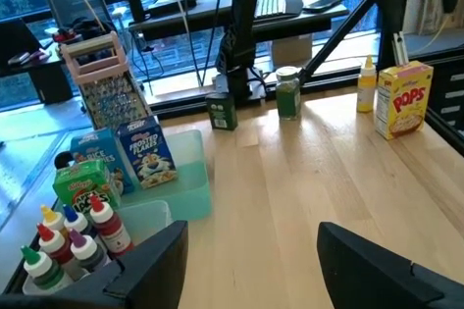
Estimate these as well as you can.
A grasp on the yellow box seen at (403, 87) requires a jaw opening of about 3 inches.
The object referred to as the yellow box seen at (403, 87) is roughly 5 inches long.
